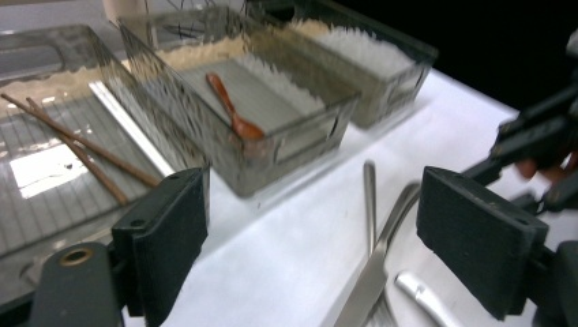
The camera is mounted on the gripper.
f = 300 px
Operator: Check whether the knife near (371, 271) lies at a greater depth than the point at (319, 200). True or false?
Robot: False.
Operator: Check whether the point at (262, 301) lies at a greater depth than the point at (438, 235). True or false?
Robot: True.
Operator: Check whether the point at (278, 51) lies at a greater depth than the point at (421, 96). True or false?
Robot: False.
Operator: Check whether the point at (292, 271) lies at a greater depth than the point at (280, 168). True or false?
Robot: False.
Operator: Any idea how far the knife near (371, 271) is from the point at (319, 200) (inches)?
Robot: Close to 3.3 inches.
